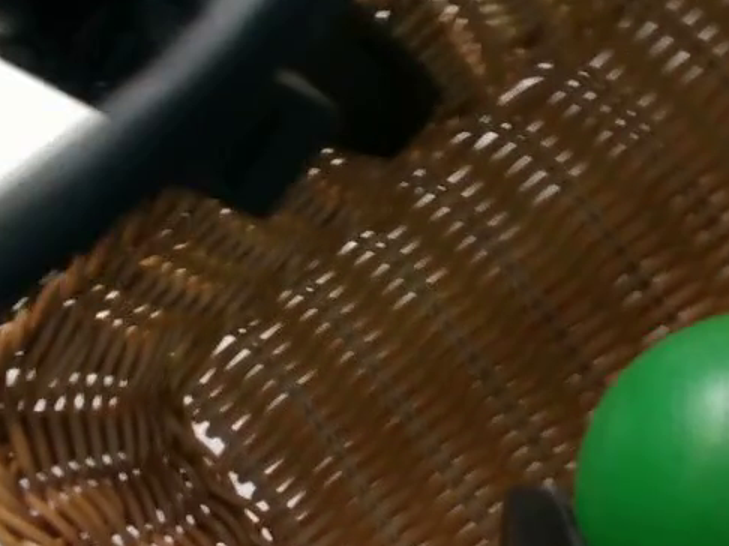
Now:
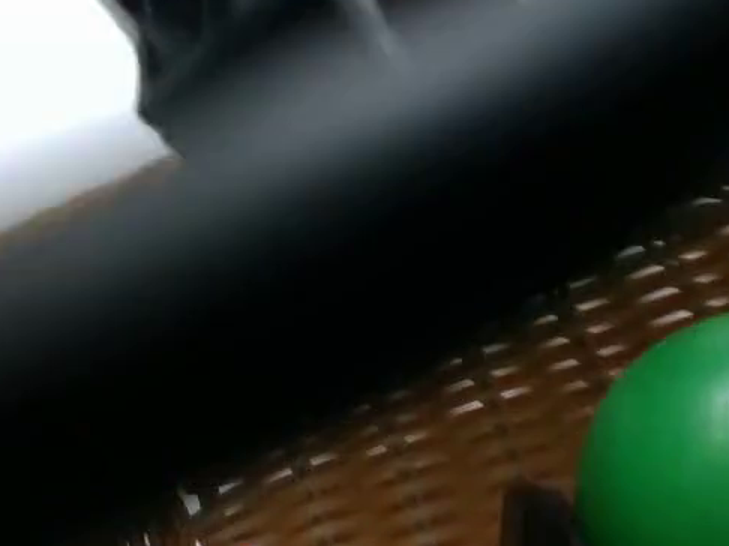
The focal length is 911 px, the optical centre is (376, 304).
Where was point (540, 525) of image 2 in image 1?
on the gripper
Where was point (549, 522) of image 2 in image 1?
on the gripper
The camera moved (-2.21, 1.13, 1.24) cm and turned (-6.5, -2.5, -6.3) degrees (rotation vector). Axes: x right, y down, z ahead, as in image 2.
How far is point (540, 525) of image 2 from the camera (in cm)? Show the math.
In image 1: it moves with the camera, so can't triangulate
Depth ≈ 10.4 cm
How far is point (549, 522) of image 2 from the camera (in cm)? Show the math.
In image 1: it moves with the camera, so can't triangulate
Depth ≈ 10.5 cm
